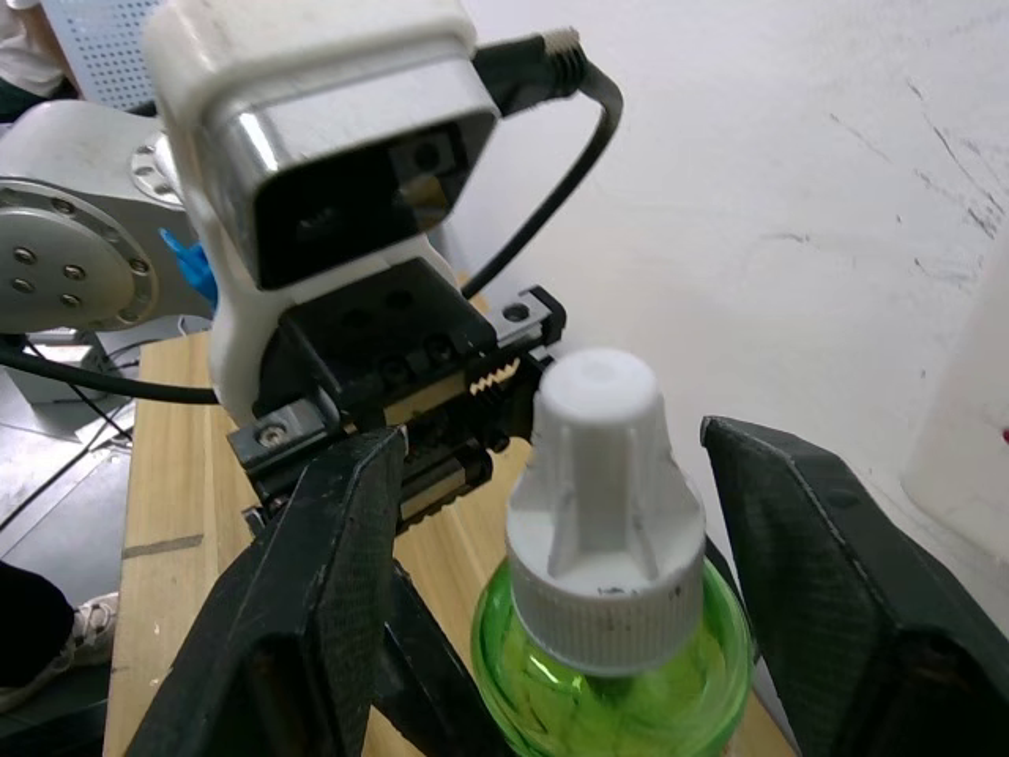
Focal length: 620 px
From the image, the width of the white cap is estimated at 1.1 inches.
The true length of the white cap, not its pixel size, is 1.8 inches.
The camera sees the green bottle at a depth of 3.4 inches.
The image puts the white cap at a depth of 3.3 inches.
